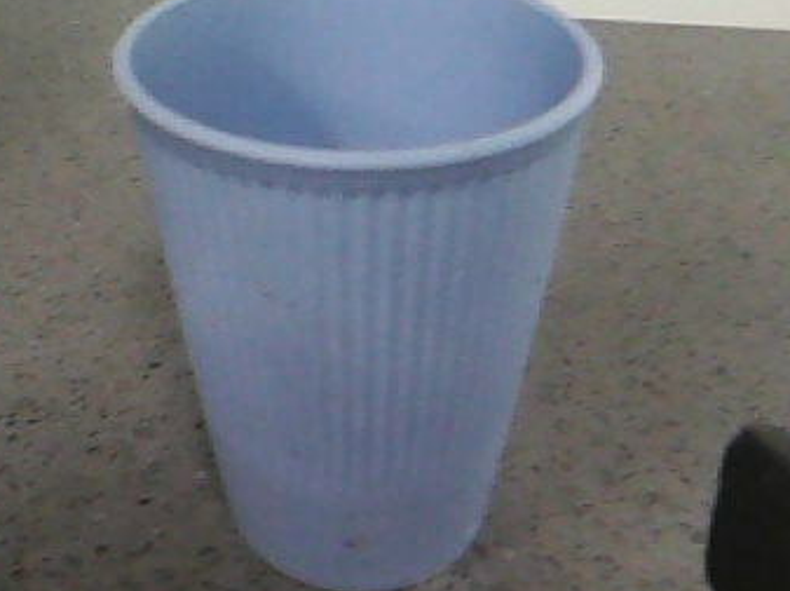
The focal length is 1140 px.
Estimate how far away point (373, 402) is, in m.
0.190
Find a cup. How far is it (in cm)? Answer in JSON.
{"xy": [364, 273], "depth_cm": 17.1}
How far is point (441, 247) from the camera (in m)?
0.170
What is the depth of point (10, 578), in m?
0.234
